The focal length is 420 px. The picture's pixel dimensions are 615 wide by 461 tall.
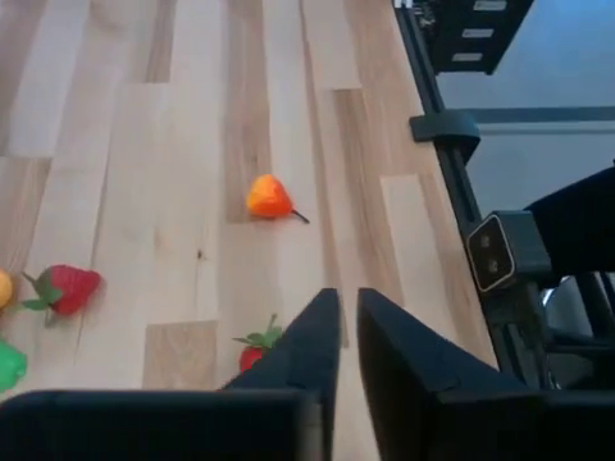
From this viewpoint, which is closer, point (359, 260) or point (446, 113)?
point (359, 260)

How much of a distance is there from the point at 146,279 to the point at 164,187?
77 mm

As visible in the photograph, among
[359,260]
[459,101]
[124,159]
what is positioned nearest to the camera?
[359,260]

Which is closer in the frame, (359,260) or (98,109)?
(359,260)

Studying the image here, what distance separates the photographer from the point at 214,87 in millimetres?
381

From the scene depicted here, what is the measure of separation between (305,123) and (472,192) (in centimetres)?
15.3

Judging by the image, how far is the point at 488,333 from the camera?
28.2 centimetres

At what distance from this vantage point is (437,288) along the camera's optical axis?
0.30m

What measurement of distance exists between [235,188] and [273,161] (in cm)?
4.0

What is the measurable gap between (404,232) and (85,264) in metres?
0.23

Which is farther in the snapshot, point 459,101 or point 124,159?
point 459,101

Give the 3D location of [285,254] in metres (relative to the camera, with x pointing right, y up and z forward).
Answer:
(-0.016, -0.017, 0.304)

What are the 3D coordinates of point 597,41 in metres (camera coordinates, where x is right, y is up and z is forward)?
(1.253, 0.815, 1.754)

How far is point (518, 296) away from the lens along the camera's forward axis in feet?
0.86

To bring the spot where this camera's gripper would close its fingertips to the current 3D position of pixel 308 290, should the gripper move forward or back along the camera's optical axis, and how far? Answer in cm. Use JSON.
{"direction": "forward", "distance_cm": 18.3}

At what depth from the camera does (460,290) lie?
296mm

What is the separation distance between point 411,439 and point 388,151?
0.31 meters

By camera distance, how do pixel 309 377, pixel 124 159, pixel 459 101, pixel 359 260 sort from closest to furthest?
1. pixel 309 377
2. pixel 359 260
3. pixel 124 159
4. pixel 459 101

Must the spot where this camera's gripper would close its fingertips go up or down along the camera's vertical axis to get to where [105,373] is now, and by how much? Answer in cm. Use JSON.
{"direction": "down", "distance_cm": 7.0}

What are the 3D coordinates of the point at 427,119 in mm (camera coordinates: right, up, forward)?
(106, 98, 364)

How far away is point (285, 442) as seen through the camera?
0.04m

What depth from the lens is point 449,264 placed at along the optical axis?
0.30m

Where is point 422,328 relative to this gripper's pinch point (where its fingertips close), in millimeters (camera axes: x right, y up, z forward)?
(10, 1, -30)

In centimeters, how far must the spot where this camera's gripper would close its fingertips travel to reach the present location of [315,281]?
18.7

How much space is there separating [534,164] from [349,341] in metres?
1.41

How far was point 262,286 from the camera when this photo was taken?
292 mm

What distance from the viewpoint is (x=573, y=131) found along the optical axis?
150.5cm
